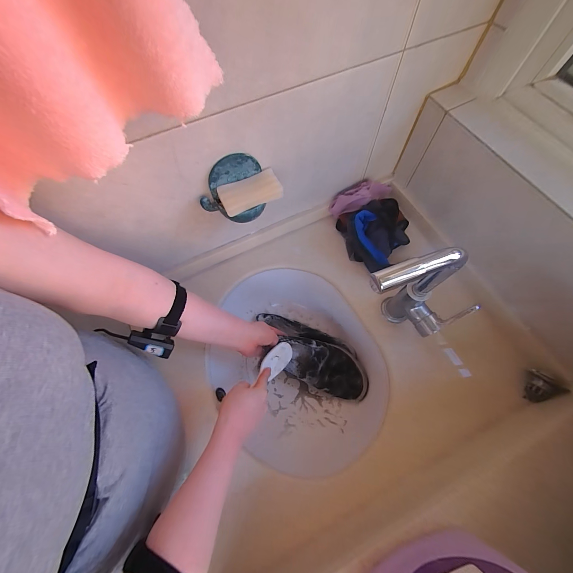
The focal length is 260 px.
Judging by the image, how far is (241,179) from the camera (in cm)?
43.8

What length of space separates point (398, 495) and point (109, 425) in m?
0.414

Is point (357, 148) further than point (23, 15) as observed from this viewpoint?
Yes

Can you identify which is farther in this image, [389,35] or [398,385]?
[398,385]

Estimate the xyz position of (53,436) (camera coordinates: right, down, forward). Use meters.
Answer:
(-0.185, 0.119, 0.206)

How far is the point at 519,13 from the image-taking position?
362mm

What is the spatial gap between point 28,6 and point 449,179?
603 mm

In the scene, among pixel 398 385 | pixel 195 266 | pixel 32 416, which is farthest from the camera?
pixel 195 266

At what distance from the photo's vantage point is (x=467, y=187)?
49.0 cm

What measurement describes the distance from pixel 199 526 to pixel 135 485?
0.093m

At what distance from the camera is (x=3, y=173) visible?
235 mm

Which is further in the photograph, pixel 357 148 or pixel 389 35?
pixel 357 148

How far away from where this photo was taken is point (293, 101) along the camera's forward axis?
37.5 cm

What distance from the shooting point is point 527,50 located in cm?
37.9

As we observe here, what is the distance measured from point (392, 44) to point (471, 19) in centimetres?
13.9

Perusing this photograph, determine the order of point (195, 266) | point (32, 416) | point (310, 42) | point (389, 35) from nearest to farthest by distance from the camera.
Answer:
point (32, 416) < point (310, 42) < point (389, 35) < point (195, 266)

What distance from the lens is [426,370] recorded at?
0.522 meters

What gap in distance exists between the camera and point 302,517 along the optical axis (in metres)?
0.428

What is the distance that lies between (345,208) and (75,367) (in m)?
0.546

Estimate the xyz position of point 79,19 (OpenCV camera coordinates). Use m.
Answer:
(-0.126, -0.163, 0.159)

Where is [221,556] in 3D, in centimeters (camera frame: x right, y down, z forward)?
(-10.5, 43.7, 42.1)

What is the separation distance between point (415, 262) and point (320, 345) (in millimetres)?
359

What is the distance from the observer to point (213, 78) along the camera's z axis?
223mm
